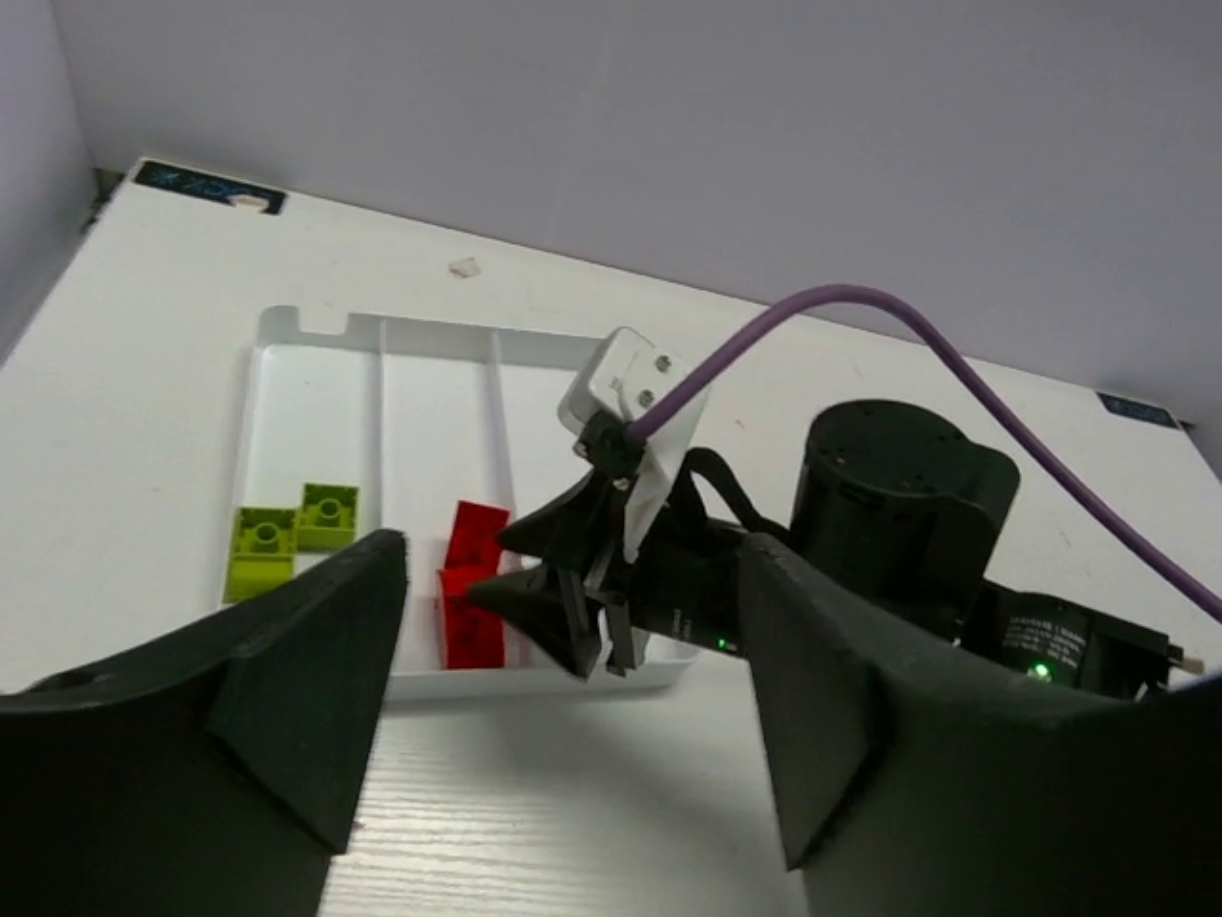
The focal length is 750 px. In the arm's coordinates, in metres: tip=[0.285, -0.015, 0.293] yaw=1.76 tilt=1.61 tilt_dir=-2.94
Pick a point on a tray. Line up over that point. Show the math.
Tray: at (430, 415)
Spot straight below the gripper: (397, 883)
Gap right in the image ≈ -0.033 m, ignoring height (the point only appears right of the landing spot because of the viewpoint)
Gap up in the image ≈ 0.291 m
Image right, in the arm's axes = (cos(yaw), sin(yaw)) = (cos(1.76), sin(1.76)) = (-0.188, 0.982)
Image up, in the arm's axes = (-sin(yaw), cos(yaw)) = (-0.982, -0.188)
Move = gap right × image right + gap up × image up = -0.033 × (-0.188, 0.982) + 0.291 × (-0.982, -0.188) = (-0.280, -0.087) m
New position = tip + move = (0.285, -0.015) + (-0.280, -0.087) = (0.005, -0.102) m
Length of the move = √((-0.280)² + (-0.087)²) = 0.293 m
Lined up before moving (within 0.02 m)? 0.293 ≥ 0.02, so no
